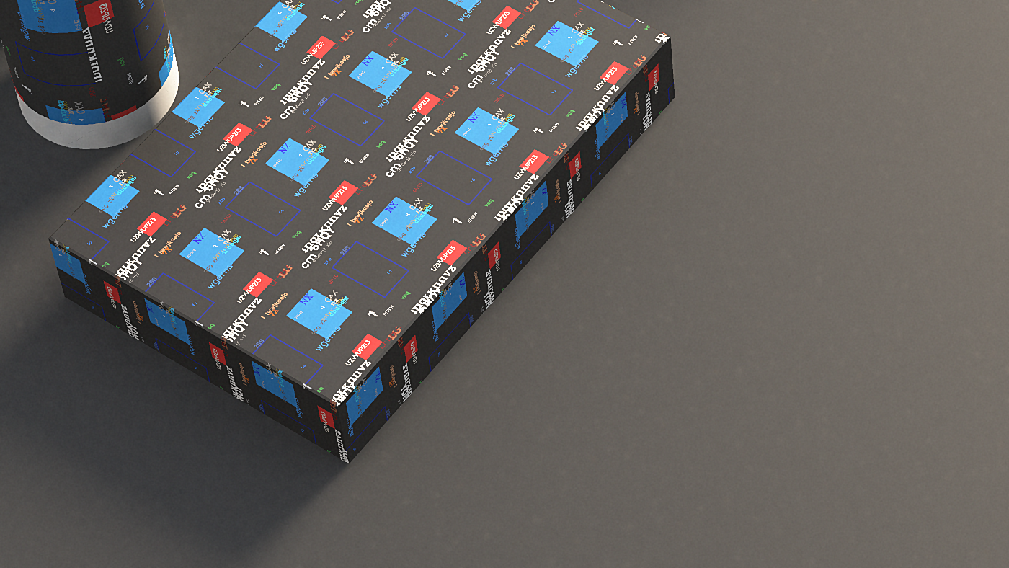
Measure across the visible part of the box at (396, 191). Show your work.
Real span ≈ 14.1 cm
Endpoints: (234, 47), (504, 287)
Span in pixels = sqrt((504 - 234)^2 + (287 - 47)^2) = 361 px
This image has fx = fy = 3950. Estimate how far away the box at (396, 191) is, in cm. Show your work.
Depth = focal length * real span / span in pixels = 3950 * 14.1 / 361 = 154.3 cm
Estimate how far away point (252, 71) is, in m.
1.480
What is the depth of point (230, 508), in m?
1.408
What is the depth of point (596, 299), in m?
1.451
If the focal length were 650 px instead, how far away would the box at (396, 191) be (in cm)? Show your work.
Depth = focal length * real span / span in pixels = 650 * 14.1 / 361 = 25.4 cm
